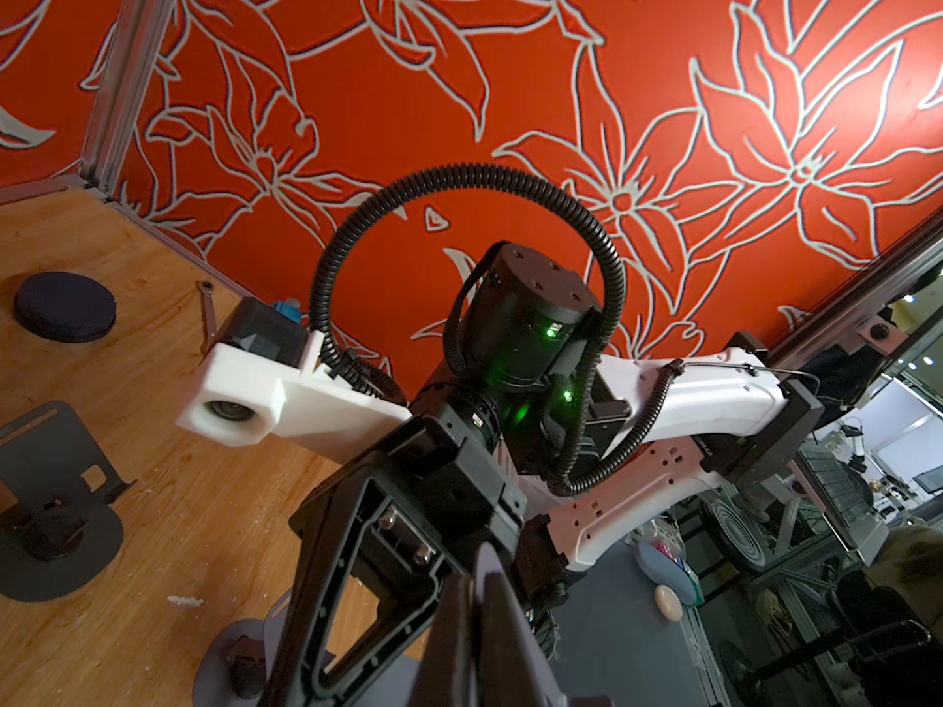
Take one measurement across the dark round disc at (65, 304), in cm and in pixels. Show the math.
Actual size ~ 7.8 cm
Edges: (56, 341), (74, 273)
Apparent size = sqrt((74 - 56)**2 + (341 - 273)**2) = 70 px
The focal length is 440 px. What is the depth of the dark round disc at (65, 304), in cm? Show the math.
Distance = focal length * actual size / apparent size = 440 * 7.8 / 70 = 49.0 cm
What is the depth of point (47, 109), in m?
0.54
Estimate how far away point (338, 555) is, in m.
0.16
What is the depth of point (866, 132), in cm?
58.8
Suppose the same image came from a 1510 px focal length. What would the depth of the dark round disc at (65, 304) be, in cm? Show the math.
Distance = focal length * actual size / apparent size = 1510 * 7.8 / 70 = 168.3 cm
